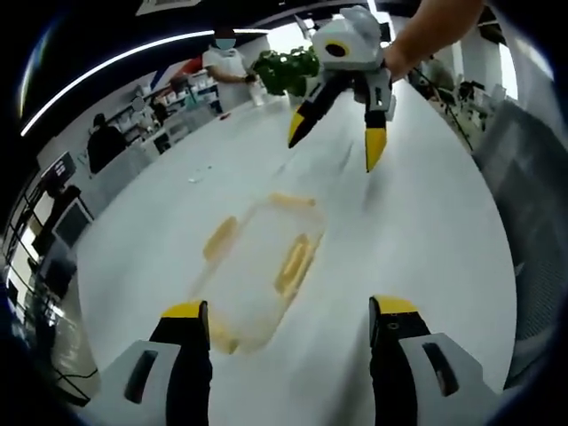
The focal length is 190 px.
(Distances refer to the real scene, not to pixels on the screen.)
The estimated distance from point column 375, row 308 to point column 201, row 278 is 187 mm.
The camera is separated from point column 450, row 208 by 180 mm.
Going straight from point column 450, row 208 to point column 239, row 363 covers 297 mm.
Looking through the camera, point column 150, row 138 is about 2064 mm away.
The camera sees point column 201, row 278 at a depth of 197 mm.
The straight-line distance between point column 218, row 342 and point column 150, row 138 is 3015 mm.
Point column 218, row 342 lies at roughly 139 mm from the camera.
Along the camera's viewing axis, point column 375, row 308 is 89 mm out.
